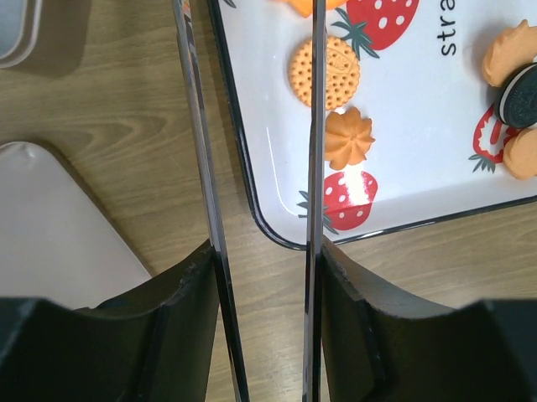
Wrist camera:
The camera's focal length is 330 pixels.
Prompt: In photo terms, if a rope tied to the tray at (x=433, y=167) is pulled rightwards, does the tray at (x=433, y=167) move away from the centre or toward the centre?
Options: away from the centre | toward the centre
Response: away from the centre

Prompt: If this image is rotated 90 degrees counterclockwise, would the orange cookie at (x=521, y=148) end up above or below the gripper?
Options: above | below
Response: above

Prompt: Which side of the photo is the tray at (x=433, y=167) on, left or right?
Options: right | left
Response: right

